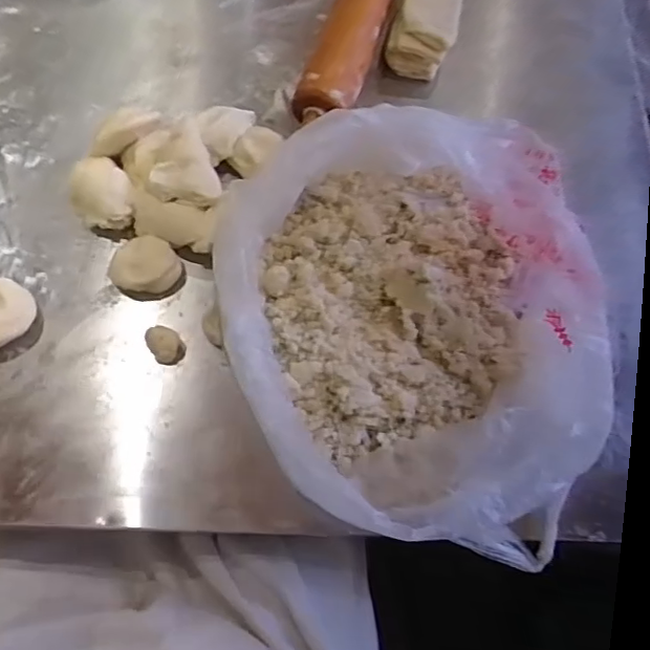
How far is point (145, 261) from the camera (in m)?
0.505
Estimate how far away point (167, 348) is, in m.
0.481
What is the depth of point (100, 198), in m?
0.512
